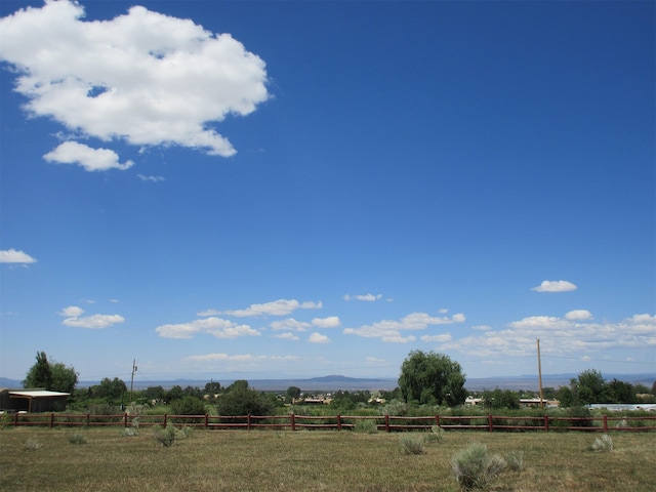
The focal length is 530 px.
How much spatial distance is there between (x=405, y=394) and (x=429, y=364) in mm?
4257

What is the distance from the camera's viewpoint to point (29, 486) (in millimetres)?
12469

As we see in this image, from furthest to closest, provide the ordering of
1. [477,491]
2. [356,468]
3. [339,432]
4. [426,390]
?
[426,390]
[339,432]
[356,468]
[477,491]

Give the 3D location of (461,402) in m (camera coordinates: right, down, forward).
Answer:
(13.53, 15.81, 53.16)

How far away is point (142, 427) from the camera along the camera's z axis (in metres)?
30.3

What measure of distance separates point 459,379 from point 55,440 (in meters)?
38.6

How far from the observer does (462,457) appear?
39.4 feet

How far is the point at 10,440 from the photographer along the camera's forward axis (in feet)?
77.6

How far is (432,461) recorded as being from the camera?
15.5 meters

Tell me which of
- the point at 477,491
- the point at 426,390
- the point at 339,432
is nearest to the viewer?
the point at 477,491

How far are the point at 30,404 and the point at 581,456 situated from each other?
5357 cm

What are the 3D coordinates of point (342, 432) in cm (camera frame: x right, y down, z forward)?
(75, 939, 2653)

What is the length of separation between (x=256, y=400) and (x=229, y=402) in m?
1.76

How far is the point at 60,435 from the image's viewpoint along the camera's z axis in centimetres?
2638

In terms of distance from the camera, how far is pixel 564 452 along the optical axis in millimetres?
17188

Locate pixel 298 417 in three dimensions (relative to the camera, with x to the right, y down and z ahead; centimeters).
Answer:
(-167, 979, 2995)

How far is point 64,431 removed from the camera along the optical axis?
2900 cm

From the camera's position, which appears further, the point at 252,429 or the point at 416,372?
the point at 416,372

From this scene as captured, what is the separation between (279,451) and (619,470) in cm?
1071

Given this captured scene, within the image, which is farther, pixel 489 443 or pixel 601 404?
pixel 601 404

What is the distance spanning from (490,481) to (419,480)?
5.61 feet

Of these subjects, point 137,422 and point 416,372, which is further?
point 416,372

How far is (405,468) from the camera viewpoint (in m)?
14.4
